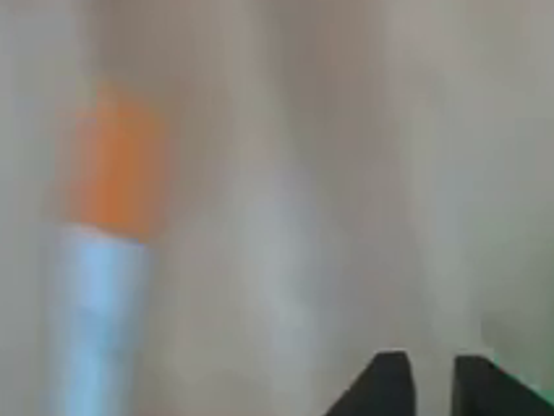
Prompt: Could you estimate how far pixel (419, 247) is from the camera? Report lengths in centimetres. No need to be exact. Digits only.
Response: 23

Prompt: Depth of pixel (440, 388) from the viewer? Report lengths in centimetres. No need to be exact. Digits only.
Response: 22

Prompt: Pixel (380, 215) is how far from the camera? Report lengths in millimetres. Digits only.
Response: 231

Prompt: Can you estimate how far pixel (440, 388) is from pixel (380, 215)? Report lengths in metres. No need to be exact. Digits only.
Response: 0.05

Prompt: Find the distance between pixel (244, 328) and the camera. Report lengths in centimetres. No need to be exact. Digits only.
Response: 22

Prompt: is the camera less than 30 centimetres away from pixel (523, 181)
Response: Yes.

